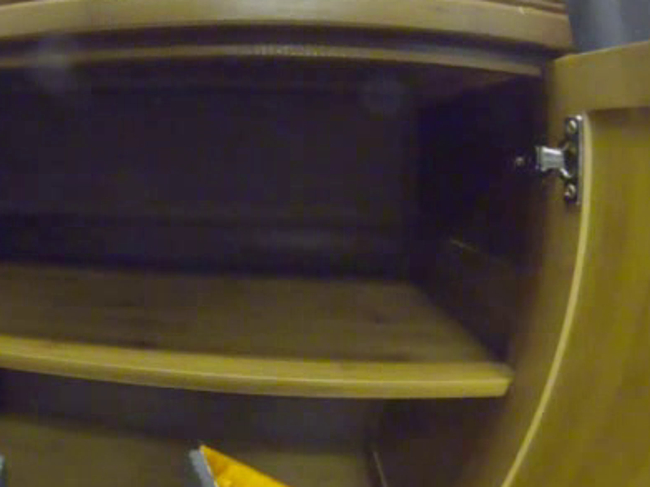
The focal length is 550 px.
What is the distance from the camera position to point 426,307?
53.8 cm

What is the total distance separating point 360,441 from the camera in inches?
30.30

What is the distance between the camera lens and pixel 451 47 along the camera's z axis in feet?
1.00

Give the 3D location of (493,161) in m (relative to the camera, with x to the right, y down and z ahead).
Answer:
(0.146, -0.073, 0.428)

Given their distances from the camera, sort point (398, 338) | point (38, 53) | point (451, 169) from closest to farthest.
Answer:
point (38, 53)
point (398, 338)
point (451, 169)

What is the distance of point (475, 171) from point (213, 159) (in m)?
0.32

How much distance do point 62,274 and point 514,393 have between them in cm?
47.8

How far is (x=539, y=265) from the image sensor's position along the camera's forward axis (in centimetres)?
34.1

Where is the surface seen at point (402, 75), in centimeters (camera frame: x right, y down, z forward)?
(6.8, -14.0, 38.9)

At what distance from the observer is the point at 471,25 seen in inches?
11.69

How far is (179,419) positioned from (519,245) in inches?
22.55

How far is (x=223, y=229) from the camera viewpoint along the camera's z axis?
637mm

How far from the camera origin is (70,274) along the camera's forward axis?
0.54 m

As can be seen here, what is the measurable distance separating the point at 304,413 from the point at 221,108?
48.9cm

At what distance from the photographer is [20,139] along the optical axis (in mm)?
582

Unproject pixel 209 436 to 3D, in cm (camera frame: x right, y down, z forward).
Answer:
(-15.2, 32.6, 73.5)

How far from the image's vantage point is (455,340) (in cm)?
43.8

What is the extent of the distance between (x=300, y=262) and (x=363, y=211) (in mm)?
105

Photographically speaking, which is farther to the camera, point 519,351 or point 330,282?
point 330,282

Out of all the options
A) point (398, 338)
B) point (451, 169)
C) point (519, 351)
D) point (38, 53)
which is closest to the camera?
point (38, 53)

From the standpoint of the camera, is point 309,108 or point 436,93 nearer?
point 436,93

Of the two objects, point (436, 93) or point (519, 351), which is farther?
point (436, 93)

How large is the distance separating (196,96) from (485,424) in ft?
1.65
